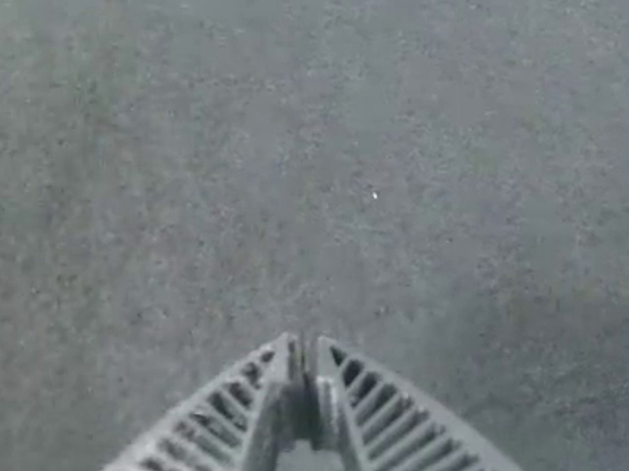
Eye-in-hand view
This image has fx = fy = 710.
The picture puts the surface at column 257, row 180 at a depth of 0.215 meters.
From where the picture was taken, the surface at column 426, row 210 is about 0.203 meters away.
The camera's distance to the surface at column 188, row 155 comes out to 0.222 meters.
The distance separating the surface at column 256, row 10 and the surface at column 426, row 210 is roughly 0.093 meters.
